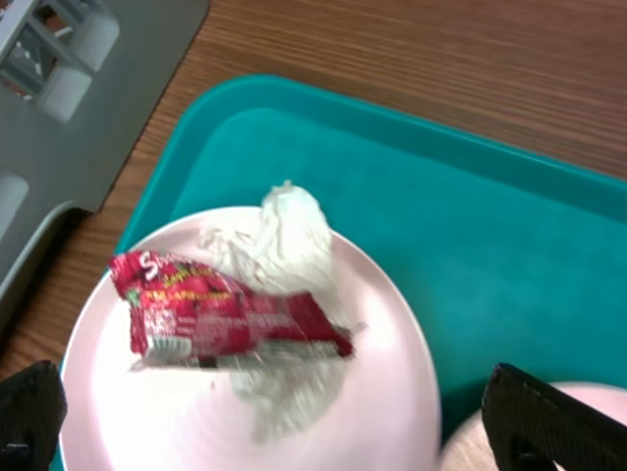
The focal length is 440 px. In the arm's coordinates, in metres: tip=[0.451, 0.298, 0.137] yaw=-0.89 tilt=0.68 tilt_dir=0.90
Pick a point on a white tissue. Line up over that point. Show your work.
White tissue: pixel (277, 254)
Spot straight below the gripper: (303, 363)
Error right in the picture: about -0.020 m
Error up in the picture: about 0.051 m
Picture right, in the arm's axes = (cos(yaw), sin(yaw)) = (cos(-0.89), sin(-0.89)) = (0.629, -0.777)
Picture up, in the arm's axes = (-sin(yaw), cos(yaw)) = (0.777, 0.629)
Move = error right * picture right + error up * picture up = -0.020 * (0.629, -0.777) + 0.051 * (0.777, 0.629) = (0.027, 0.048) m
New position = tip + move = (0.451, 0.298) + (0.027, 0.048) = (0.478, 0.346) m
Length of the move = sqrt(0.027^2 + 0.048^2) = 0.055 m
Lined up already (within 0.02 m)? 0.055 >= 0.02, so no
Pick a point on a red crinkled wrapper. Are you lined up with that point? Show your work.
Red crinkled wrapper: pixel (198, 310)
Spot straight below the gripper: (303, 363)
Error right in the picture: about -0.050 m
Error up in the picture: about 0.020 m
Picture right, in the arm's axes = (cos(yaw), sin(yaw)) = (cos(-0.89), sin(-0.89)) = (0.629, -0.777)
Picture up, in the arm's axes = (-sin(yaw), cos(yaw)) = (0.777, 0.629)
Move = error right * picture right + error up * picture up = -0.050 * (0.629, -0.777) + 0.020 * (0.777, 0.629) = (-0.016, 0.051) m
New position = tip + move = (0.451, 0.298) + (-0.016, 0.051) = (0.435, 0.349) m
Length of the move = sqrt((-0.016)^2 + 0.051^2) = 0.053 m
Lined up (within 0.02 m)? 0.053 >= 0.02, so no
